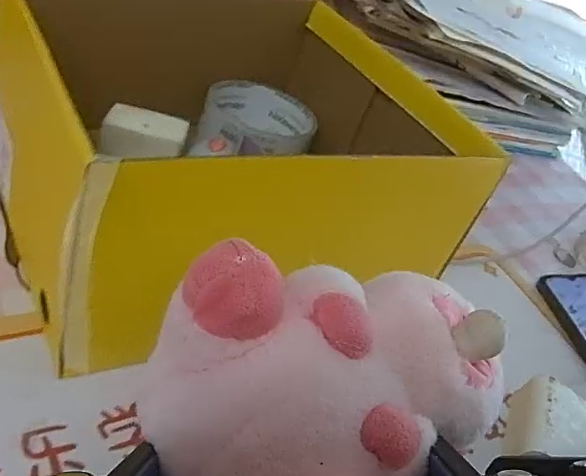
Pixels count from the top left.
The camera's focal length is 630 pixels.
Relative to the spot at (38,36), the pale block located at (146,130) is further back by 11cm.
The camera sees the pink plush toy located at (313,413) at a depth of 12cm.
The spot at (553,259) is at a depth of 53cm.
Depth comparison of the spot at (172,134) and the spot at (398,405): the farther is the spot at (172,134).
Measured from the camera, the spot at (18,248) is 31cm away.
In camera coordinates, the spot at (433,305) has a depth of 15cm.
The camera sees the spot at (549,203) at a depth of 63cm.
